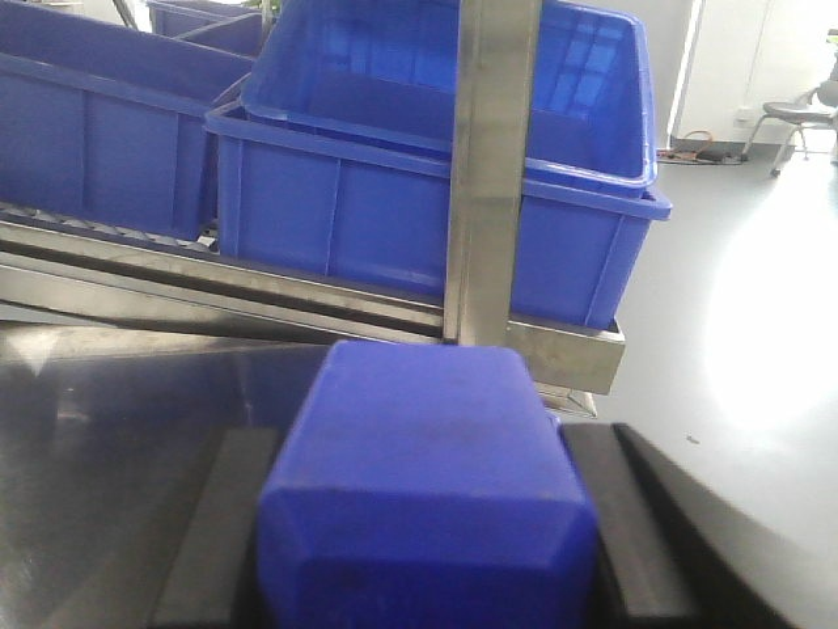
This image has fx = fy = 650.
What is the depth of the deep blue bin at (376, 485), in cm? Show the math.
True size ~ 3.8 cm
Edge pixels: (266, 485), (582, 485)
Size in pixels = 582 - 266 = 316 px
Depth = focal length * true size / size in pixels = 650 * 3.8 / 316 = 7.8 cm
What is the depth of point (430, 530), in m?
0.08
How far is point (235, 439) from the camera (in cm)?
9.9
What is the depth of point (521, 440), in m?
0.09
